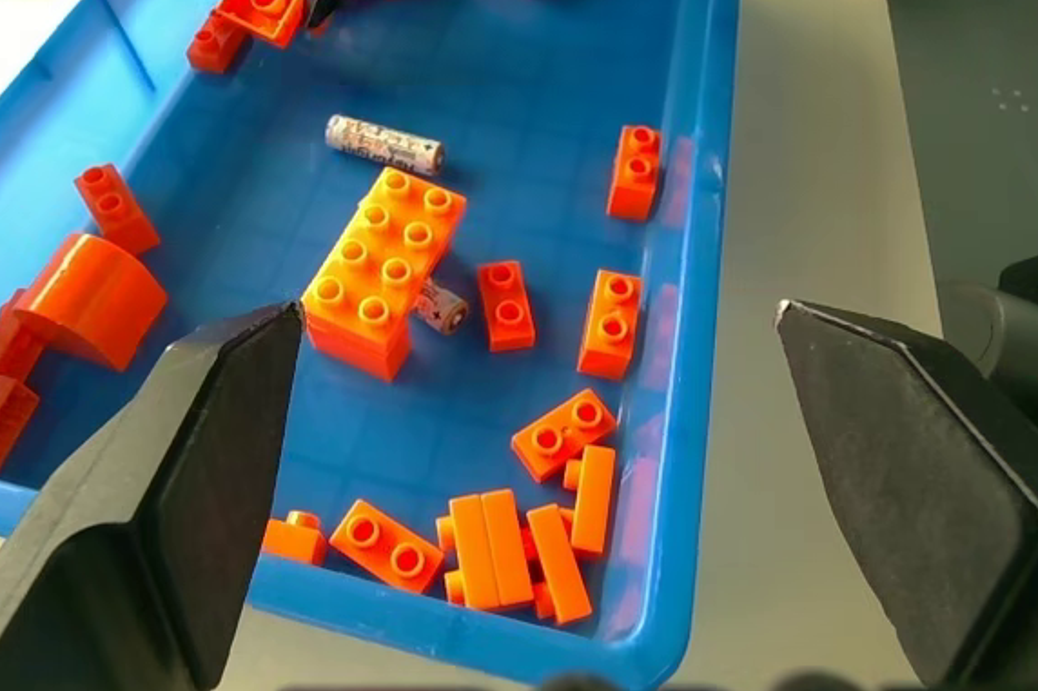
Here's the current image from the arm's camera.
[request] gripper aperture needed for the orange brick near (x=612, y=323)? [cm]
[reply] About 1.6 centimeters.
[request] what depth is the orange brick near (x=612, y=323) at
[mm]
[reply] About 220 millimeters.
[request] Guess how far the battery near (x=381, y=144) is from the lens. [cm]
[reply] About 26.5 centimeters.
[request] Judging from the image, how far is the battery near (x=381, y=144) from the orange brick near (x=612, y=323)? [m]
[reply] About 0.111 meters.
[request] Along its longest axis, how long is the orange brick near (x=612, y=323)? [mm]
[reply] About 33 millimeters.
